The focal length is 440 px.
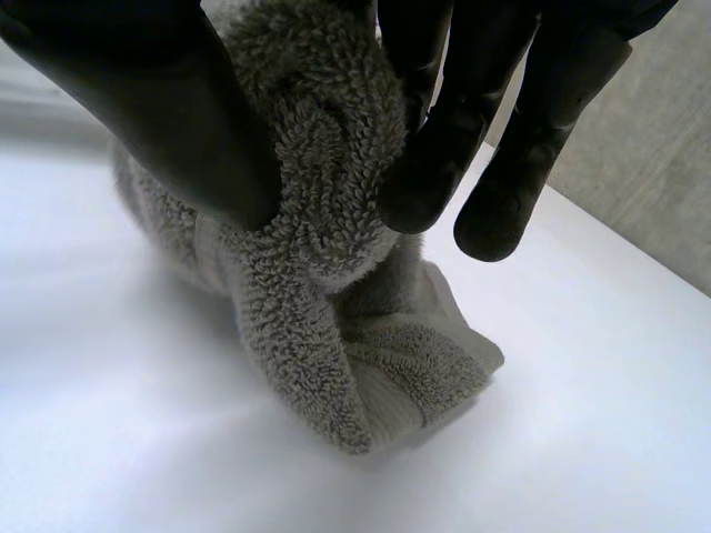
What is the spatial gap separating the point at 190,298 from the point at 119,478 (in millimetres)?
105

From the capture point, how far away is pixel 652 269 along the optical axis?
0.576 meters

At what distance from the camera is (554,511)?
23.1 centimetres

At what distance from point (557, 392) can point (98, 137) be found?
0.409 metres

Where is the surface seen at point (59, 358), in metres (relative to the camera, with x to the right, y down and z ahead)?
(-0.142, 0.046, 0.211)

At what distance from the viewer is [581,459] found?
0.874 ft

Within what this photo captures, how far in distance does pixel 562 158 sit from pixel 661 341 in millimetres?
361

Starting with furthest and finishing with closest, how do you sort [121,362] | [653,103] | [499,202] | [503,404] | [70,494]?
[653,103] > [503,404] > [121,362] > [70,494] > [499,202]

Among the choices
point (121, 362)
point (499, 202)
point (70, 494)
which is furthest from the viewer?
point (121, 362)

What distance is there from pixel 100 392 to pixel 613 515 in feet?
0.914

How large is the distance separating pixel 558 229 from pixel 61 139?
1.823 feet

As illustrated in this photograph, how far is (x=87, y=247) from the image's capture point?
27.0 centimetres

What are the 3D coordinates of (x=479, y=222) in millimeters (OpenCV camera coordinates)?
(32, -10, 111)

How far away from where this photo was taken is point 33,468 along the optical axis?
174mm

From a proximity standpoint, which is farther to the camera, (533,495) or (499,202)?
(533,495)

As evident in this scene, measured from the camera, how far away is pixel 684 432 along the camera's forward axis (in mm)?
323

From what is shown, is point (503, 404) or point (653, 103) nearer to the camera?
point (503, 404)

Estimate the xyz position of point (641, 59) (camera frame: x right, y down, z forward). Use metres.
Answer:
(0.395, -0.277, 0.589)

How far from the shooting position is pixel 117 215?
0.301 metres

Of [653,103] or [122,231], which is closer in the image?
[122,231]

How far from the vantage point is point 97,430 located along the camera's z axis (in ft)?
0.629

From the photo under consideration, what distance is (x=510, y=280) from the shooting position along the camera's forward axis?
418mm

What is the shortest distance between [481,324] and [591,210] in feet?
1.435
